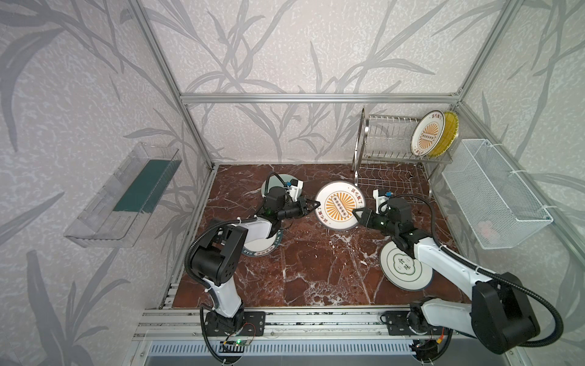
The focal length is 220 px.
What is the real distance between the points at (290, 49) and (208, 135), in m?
0.583
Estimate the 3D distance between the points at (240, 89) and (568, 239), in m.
1.158
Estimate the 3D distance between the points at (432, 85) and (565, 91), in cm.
42.4
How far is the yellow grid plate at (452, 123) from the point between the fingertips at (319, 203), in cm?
56.3
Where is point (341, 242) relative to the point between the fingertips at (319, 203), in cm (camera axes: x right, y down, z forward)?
9.5, 16.7, 6.0
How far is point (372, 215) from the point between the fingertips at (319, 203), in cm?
21.4
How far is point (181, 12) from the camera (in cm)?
74.8
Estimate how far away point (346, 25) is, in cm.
78.2
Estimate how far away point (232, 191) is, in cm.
112.3
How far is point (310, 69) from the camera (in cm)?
89.9
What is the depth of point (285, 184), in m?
0.867
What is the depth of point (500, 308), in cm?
41.8
